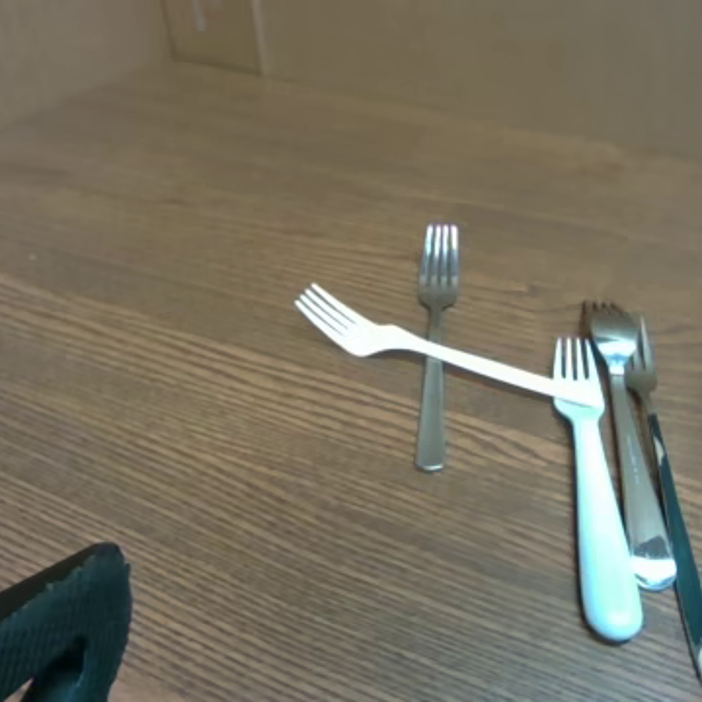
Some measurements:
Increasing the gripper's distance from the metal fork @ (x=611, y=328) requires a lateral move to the left.
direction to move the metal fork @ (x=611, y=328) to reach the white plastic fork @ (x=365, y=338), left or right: left
